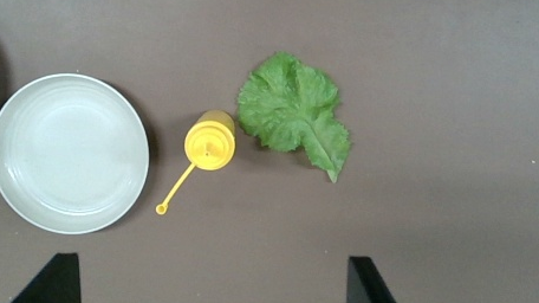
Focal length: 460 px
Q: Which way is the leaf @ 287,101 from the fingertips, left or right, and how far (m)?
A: right by 0.064
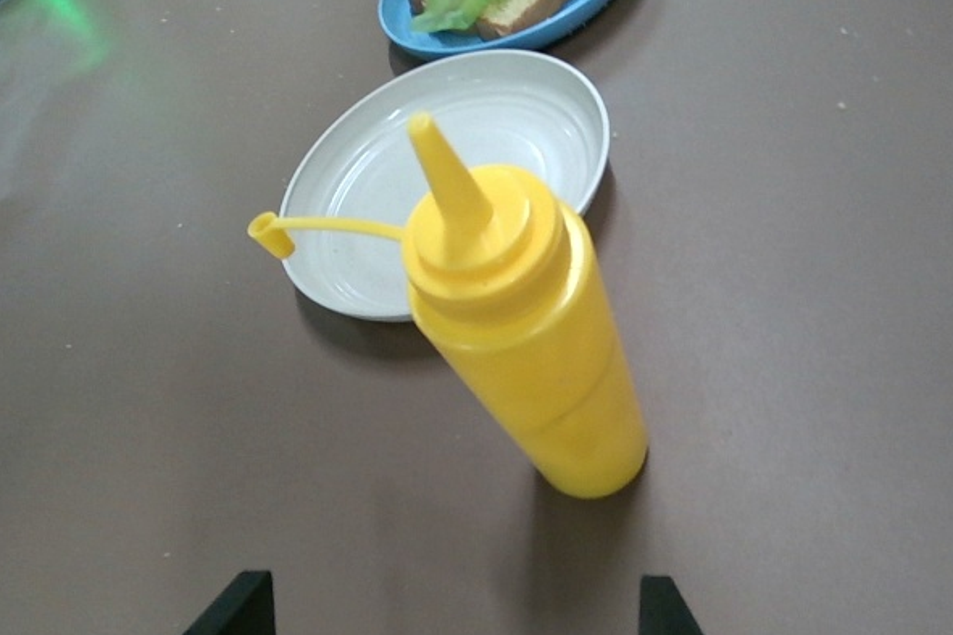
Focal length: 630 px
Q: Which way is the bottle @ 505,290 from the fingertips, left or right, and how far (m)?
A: right by 0.011
